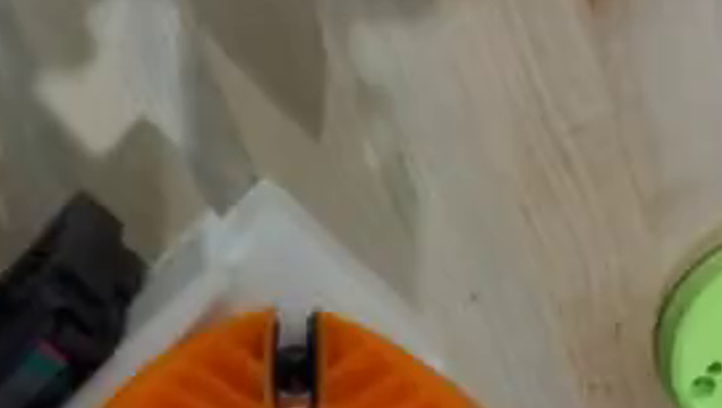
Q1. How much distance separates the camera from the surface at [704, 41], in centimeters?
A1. 38.4 centimeters

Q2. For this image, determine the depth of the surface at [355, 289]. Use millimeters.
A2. 202 millimeters

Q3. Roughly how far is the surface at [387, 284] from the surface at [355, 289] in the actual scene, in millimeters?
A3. 191 millimeters

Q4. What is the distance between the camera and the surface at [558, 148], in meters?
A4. 0.387 meters

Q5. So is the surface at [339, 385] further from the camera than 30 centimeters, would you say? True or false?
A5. false

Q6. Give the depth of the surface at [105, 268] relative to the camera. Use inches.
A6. 7.6 inches

